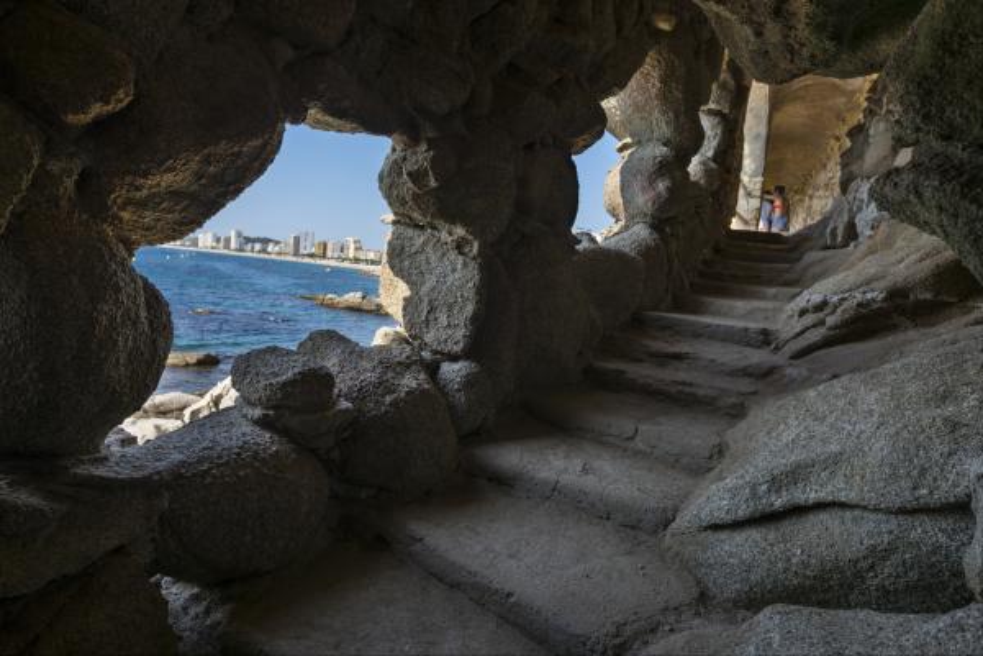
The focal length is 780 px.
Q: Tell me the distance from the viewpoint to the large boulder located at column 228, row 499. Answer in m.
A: 2.978
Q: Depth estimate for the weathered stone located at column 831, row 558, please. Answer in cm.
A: 283.1
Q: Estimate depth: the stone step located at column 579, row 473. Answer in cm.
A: 384.3
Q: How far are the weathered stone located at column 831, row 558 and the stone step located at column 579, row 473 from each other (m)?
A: 1.298
